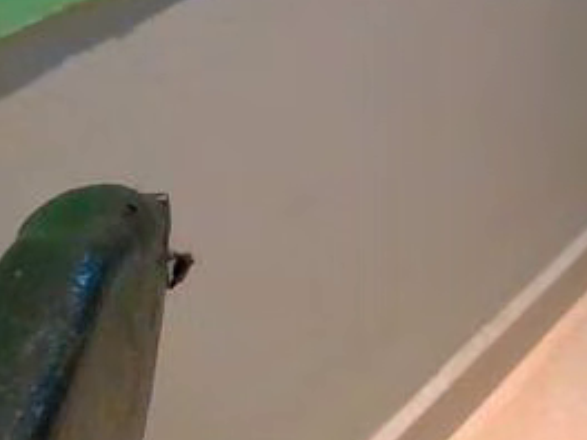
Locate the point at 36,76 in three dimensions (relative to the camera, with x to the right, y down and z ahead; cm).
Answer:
(-12.7, -7.1, 44.5)

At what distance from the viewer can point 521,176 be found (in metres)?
0.903

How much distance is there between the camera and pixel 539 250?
3.272 ft

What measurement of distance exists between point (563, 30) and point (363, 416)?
42.1cm

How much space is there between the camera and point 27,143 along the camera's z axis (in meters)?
0.459

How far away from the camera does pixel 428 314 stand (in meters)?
0.882

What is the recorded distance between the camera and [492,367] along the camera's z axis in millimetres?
985

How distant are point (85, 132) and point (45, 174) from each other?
0.030 meters

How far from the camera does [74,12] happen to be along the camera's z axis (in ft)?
1.456

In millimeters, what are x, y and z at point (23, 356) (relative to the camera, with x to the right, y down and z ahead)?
(-19, 10, 67)

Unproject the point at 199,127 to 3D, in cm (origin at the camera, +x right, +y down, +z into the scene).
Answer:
(-5.6, -5.6, 54.4)

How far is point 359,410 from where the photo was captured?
0.865m

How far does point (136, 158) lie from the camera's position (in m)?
0.518

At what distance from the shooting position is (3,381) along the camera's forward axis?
0.065m
